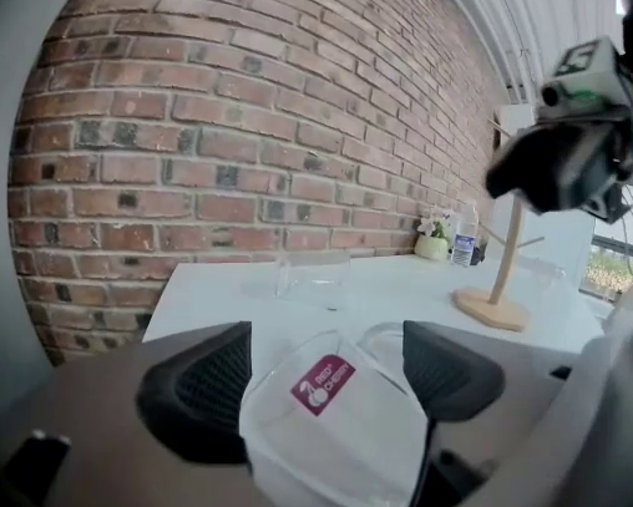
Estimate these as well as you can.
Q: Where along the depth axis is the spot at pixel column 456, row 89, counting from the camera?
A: Its depth is about 22.9 inches.
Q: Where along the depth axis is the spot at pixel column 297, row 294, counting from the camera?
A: Its depth is about 11.6 inches.
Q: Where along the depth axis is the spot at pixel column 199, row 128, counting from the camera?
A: Its depth is about 10.6 inches.
